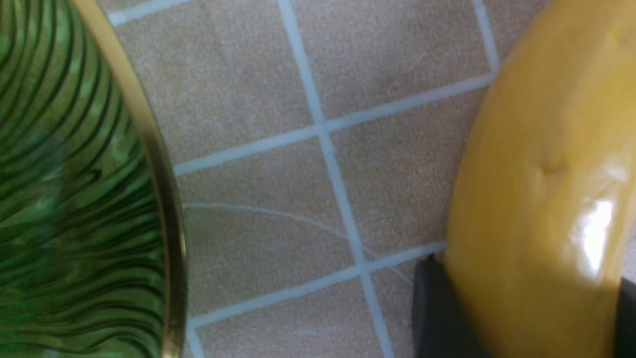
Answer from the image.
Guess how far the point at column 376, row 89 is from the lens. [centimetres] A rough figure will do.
13 centimetres
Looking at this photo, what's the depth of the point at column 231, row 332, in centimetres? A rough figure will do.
13 centimetres
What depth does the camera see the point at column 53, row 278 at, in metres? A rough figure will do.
0.12 metres
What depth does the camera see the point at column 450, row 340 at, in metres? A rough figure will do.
0.08 metres
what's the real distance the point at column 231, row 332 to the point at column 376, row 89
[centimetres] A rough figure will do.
8 centimetres
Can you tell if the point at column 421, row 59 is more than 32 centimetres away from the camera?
Nope
